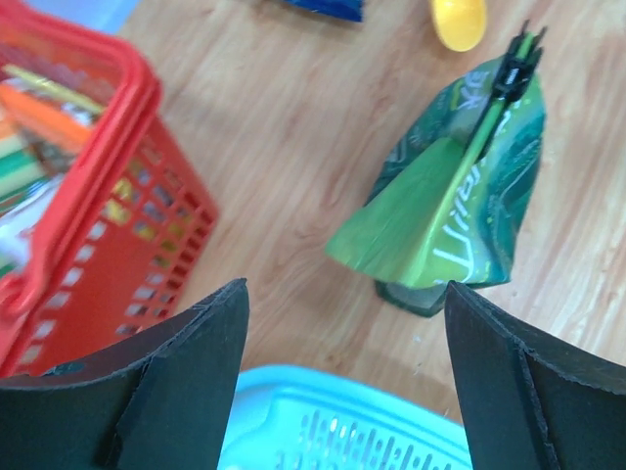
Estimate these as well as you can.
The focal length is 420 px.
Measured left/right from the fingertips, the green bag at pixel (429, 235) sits 4.9 cm to the right.
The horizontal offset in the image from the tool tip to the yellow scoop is 11.7 cm to the right.
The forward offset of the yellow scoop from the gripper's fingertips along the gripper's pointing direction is 37.1 cm.
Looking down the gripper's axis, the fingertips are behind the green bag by 8.2 cm.
